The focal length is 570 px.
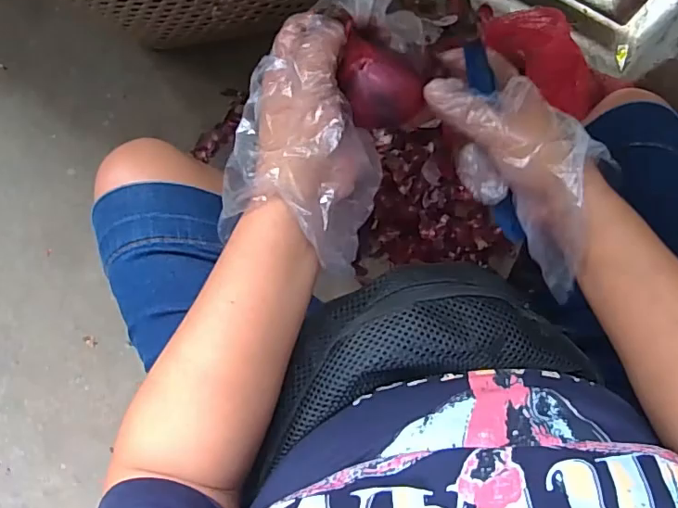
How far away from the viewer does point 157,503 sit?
274 millimetres

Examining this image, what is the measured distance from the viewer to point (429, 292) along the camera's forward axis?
1.152ft

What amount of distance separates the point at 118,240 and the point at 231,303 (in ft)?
0.535

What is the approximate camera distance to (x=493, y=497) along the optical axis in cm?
22.4

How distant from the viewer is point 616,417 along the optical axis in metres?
0.299

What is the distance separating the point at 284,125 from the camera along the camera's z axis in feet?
0.978

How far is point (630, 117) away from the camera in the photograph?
1.457 ft

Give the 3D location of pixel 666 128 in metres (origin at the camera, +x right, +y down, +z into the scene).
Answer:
(0.291, -0.104, 0.438)

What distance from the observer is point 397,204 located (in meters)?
0.767

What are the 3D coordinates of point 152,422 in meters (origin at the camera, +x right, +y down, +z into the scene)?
(-0.104, 0.097, 0.301)

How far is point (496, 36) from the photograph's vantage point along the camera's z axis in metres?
0.689

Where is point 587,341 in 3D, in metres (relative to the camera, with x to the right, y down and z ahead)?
(0.172, 0.064, 0.368)

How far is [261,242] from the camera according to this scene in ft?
1.005

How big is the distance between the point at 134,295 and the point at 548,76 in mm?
507

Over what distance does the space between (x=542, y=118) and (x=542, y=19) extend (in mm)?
414
